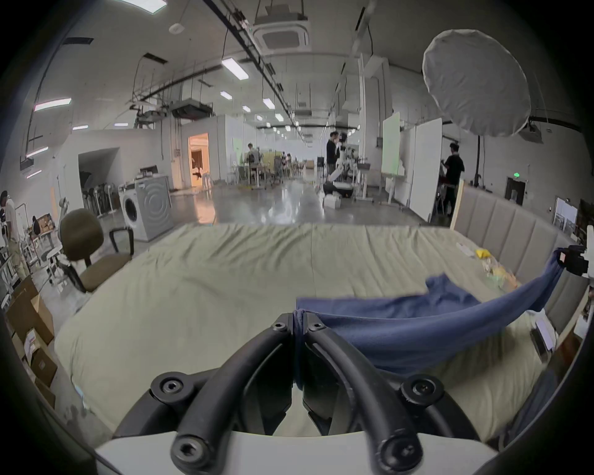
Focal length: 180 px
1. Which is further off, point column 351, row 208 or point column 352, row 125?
point column 352, row 125
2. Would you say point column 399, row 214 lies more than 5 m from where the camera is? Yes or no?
no
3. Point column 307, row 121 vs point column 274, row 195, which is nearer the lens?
point column 274, row 195
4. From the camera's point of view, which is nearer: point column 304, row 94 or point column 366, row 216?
point column 366, row 216
